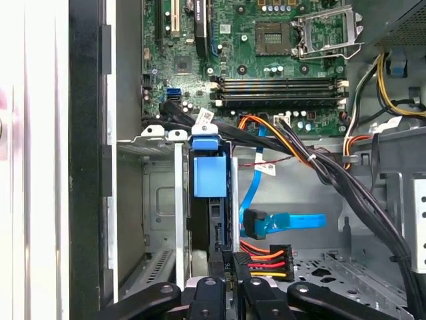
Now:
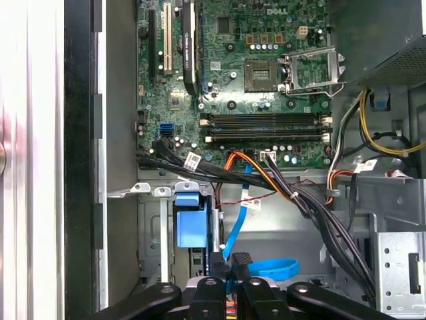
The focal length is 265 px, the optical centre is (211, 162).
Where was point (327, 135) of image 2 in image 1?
[344, 99]
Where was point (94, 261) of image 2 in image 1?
[101, 208]
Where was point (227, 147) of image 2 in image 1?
[238, 112]
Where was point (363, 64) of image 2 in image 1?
[384, 18]
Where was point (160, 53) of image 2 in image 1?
[166, 13]
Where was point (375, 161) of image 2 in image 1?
[400, 117]
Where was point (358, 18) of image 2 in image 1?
out of view
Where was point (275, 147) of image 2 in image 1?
[288, 112]
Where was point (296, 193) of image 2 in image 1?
[314, 156]
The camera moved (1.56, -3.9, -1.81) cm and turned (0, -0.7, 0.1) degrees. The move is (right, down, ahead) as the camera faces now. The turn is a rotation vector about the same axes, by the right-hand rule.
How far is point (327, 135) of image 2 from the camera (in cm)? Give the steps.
Same point in image 1: (344, 99)
Lens distortion: small
Corrected for the turn = (344, 99) rotated by (0, 0.7, -0.1) degrees = (348, 98)
Parallax in y = 98 - 135 = -37 px
Pixels from centre = 98 - 162 = -64 px
Depth = (focal length * move down - pixels from centre * move ahead) / parallax = (265 * (-3.9) - (-64) * (-1.81)) / (-37) = (-1033.5 - 115.84) / (-37) = -1149.34 / (-37) = 31.1 cm
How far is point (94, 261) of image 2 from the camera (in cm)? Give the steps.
Same point in image 1: (101, 208)
Lens distortion: small
Corrected for the turn = (101, 208) rotated by (0, 0.7, -0.1) degrees = (105, 208)
Parallax in y = 208 - 261 = -53 px
Pixels from centre = 208 - 162 = 46 px
Depth = (focal length * move down - pixels from centre * move ahead) / parallax = (265 * (-3.9) - 46 * (-1.81)) / (-53) = (-1033.5 - (-83.26)) / (-53) = -950.24 / (-53) = 17.9 cm
